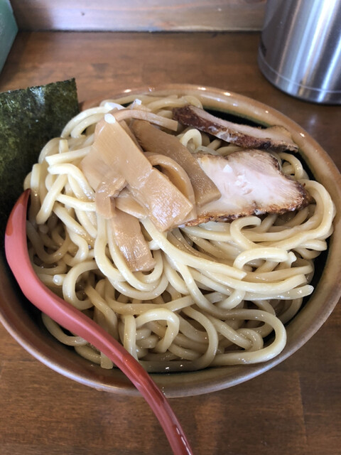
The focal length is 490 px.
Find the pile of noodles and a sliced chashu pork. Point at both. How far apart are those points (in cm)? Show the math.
Pile of noodles: at (190, 262), depth: about 26.5 cm
Sliced chashu pork: at (249, 187), depth: about 28.5 cm
Difference across the image: about 5.5 cm
Depth difference = 28.5 - 26.5 = 2.0 cm
Total distance = sqrt(difference across the image^2 + depth difference^2) = sqrt(5.5^2 + 2.0^2) = 5.9 cm
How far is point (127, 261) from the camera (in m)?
0.265
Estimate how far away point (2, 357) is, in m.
0.276
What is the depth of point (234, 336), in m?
0.259
